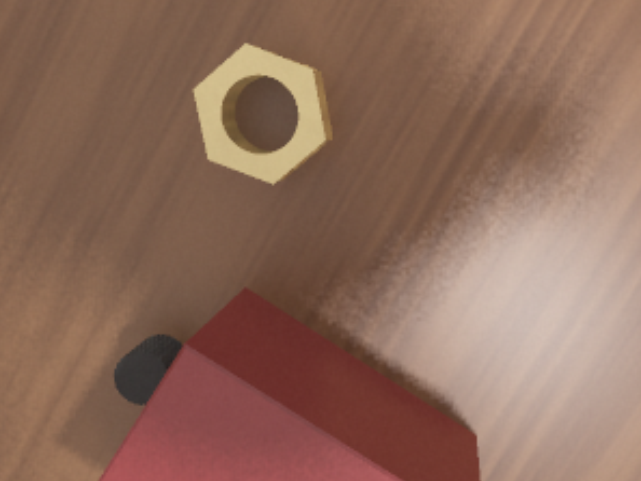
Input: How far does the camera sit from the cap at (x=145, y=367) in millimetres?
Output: About 268 millimetres.
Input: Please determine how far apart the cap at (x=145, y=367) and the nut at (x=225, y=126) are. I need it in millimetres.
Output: Roughly 70 millimetres in a straight line.
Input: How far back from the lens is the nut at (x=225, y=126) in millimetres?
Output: Maybe 260 millimetres.
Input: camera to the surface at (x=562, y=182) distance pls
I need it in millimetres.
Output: That's 264 millimetres.
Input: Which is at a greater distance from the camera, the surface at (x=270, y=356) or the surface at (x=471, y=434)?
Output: The surface at (x=471, y=434) is deeper.
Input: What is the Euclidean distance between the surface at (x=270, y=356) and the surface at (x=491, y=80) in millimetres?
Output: My estimate is 98 millimetres.
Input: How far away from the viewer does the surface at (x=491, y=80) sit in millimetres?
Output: That's 263 millimetres.
